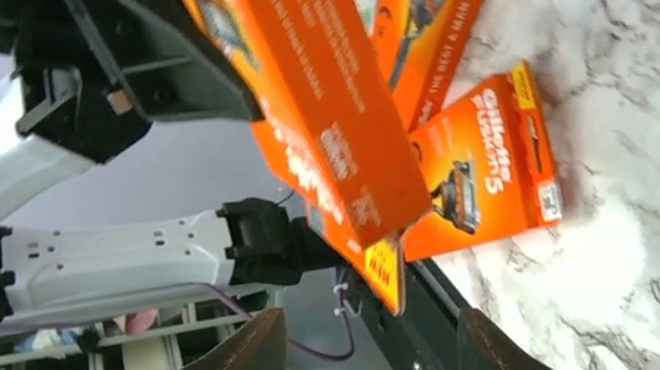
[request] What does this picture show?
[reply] It shows orange Gillette razor boxes on a marble-patterned surface, with a white and black robot arm nearby.
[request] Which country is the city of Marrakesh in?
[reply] Morocco
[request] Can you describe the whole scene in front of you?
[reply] Several orange Gillette boxes are in view, some lying on a white marble-patterned surface and one close to my camera. A white and black robot arm reaches in from the left, and dark gripper parts show at the edges. Beyond the surface there is a grey floor with a purple cable and what looks like a rack in the lower left.
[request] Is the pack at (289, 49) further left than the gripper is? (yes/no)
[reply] yes
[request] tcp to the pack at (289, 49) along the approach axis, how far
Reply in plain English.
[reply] Counting only the direction the gripper points, the pack at (289, 49) is ahead of the jaw tips by 35 mm.
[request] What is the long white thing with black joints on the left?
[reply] A robot arm
